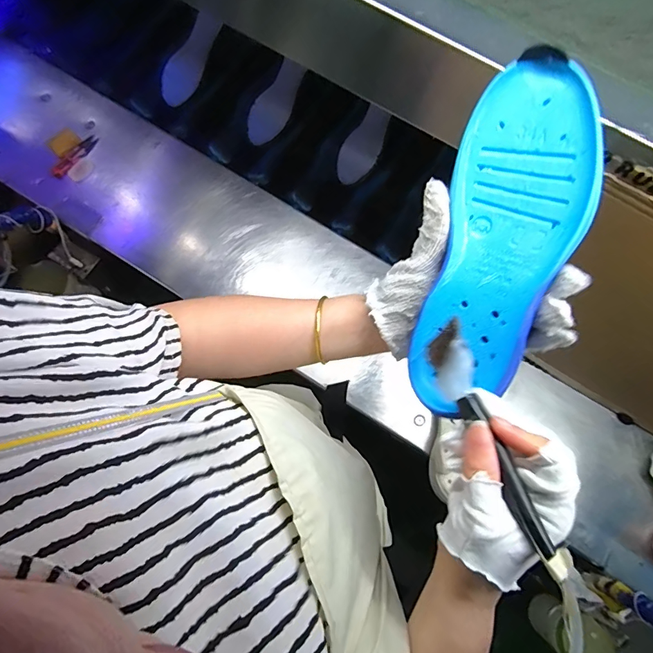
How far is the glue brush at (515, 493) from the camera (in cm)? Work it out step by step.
Opposite edges: (441, 331), (558, 582)
True size across the line of sight ≈ 17.6 cm
Size in the image = √((558 - 441)² + (582 - 331)²) = 277 px
Focal length ≈ 420 px
Distance from the camera = focal length × true size / size in the image = 420 × 17.6 / 277 = 26.7 cm
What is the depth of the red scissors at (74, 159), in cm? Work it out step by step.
Opposite edges: (52, 176), (95, 136)
True size across the line of sight ≈ 10.8 cm
Size in the image = √((95 - 52)² + (176 - 136)²) = 59 px
Distance from the camera = focal length × true size / size in the image = 420 × 10.8 / 59 = 76.9 cm
